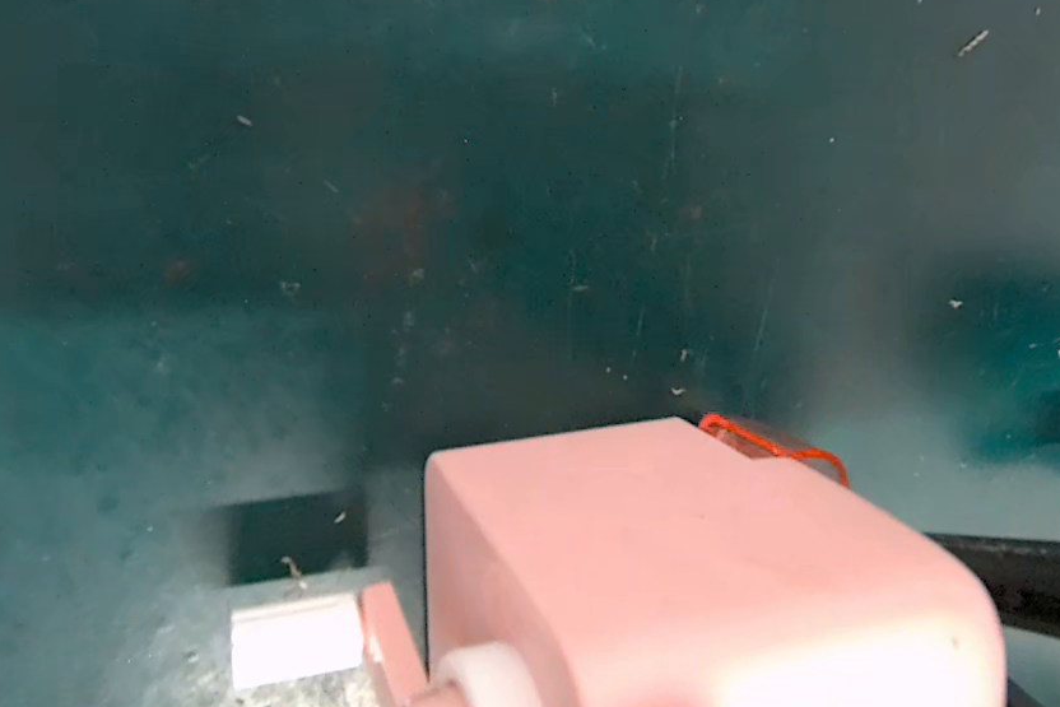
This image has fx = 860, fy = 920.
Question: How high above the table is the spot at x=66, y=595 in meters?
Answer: ~0.000 metres

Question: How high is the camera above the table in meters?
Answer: ~0.147 metres

